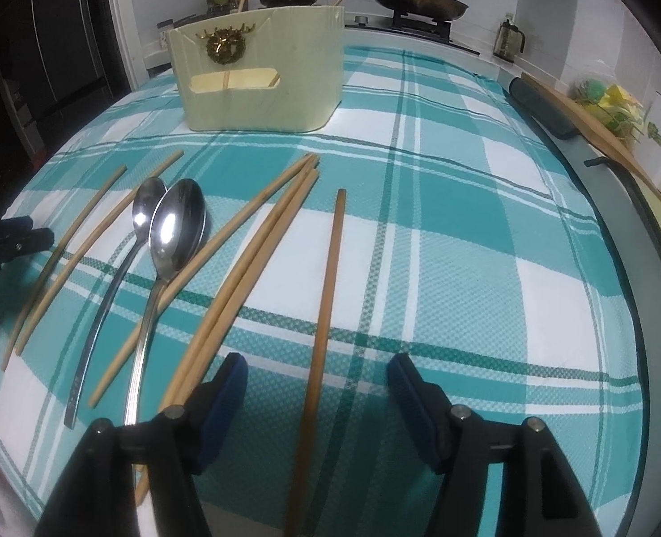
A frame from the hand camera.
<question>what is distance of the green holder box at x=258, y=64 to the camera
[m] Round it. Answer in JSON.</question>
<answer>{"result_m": 0.18}</answer>
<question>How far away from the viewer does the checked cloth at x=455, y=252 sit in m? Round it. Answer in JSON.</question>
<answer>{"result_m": 0.16}</answer>
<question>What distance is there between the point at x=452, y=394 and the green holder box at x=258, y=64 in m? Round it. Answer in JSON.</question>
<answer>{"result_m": 0.27}</answer>
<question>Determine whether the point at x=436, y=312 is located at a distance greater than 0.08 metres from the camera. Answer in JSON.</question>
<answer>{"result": true}</answer>
